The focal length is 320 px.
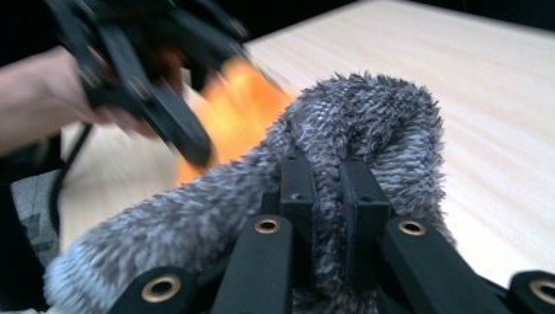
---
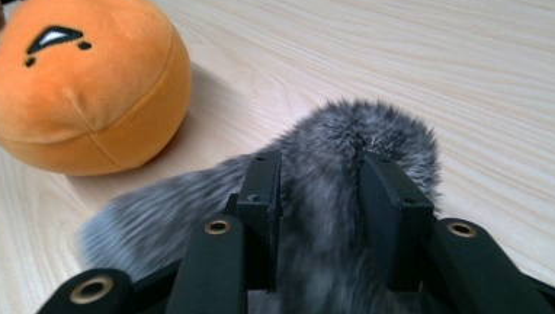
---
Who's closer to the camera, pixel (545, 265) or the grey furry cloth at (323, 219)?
grey furry cloth at (323, 219)
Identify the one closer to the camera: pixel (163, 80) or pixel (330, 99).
pixel (163, 80)
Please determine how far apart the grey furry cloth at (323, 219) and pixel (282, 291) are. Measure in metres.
0.02
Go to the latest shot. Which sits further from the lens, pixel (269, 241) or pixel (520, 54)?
pixel (520, 54)
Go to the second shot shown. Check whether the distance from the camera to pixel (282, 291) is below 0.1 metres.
Yes
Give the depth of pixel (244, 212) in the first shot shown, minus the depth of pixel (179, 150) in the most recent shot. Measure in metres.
-0.15
